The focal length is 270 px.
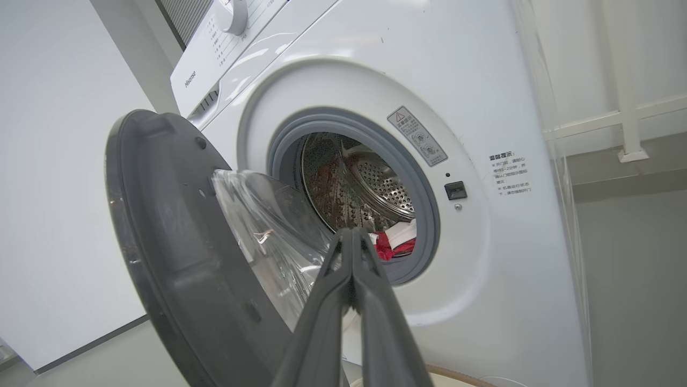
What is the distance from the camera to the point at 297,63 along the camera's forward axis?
34.0cm

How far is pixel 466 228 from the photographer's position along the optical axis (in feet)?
1.099

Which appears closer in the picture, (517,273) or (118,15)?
(517,273)

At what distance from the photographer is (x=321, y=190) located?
26.98 inches

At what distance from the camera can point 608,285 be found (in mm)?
604

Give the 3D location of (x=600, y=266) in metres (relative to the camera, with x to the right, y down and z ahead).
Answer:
(0.666, 0.178, 0.657)

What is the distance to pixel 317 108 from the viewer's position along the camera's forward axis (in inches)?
14.69

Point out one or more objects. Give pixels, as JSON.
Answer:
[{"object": "white railing", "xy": [627, 107]}]

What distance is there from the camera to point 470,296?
0.367 metres

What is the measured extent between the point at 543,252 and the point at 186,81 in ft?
2.060

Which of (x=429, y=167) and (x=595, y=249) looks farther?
(x=595, y=249)

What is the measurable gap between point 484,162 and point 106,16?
1.569 metres

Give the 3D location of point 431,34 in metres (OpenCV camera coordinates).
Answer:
(0.083, -0.151, 0.241)

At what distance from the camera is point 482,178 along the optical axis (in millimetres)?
278

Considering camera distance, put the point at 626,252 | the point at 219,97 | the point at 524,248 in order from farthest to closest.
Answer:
the point at 626,252 → the point at 219,97 → the point at 524,248

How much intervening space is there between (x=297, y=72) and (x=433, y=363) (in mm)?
543

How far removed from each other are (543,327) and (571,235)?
13.1 centimetres

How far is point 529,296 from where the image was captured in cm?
31.2
